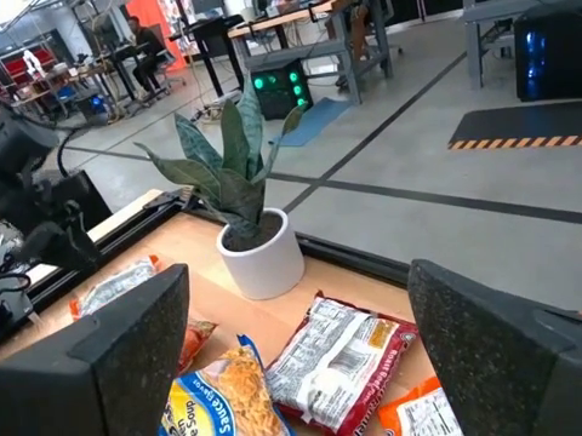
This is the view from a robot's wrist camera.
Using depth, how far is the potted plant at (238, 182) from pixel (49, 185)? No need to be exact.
about 0.3 metres
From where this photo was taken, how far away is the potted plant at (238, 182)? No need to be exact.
about 0.4 metres
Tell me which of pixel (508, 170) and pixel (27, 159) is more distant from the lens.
pixel (508, 170)
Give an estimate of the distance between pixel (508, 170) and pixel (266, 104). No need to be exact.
about 2.3 metres
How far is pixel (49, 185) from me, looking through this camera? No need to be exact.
about 0.5 metres
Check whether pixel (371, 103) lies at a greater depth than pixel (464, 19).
yes
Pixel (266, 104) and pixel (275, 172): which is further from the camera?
pixel (266, 104)
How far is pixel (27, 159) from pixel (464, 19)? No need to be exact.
about 3.1 metres
